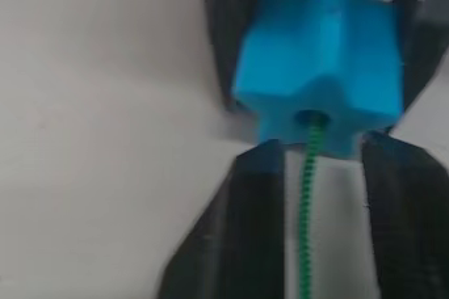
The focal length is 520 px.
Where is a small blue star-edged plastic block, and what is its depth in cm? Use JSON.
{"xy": [320, 45], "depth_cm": 9.5}
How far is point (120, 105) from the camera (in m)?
0.115
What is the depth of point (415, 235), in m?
0.070
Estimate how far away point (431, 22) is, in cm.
10.0
